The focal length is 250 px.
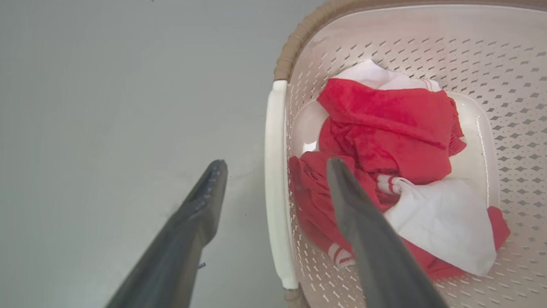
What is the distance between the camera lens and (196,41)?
1.146ft

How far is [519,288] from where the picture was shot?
21.5 centimetres

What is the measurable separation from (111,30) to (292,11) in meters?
0.256

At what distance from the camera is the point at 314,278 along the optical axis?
0.750 ft

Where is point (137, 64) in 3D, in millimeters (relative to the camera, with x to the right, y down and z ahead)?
(-184, -122, 345)

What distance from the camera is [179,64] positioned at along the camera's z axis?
13.52 inches

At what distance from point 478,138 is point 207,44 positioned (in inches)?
14.47

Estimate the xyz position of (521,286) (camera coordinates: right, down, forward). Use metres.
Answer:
(0.232, 0.124, 0.216)

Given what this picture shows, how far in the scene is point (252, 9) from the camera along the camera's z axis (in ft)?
1.148

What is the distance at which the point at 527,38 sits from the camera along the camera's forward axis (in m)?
0.193

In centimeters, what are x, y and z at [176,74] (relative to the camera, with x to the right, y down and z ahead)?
(-12.9, -10.6, 33.9)

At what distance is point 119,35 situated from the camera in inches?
13.95

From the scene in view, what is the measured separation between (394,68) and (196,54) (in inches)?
9.92

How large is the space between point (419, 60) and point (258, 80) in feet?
0.614

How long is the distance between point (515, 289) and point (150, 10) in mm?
541

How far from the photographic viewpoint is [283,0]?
34.8cm

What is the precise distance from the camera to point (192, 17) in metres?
0.355

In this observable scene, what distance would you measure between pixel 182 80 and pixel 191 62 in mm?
30
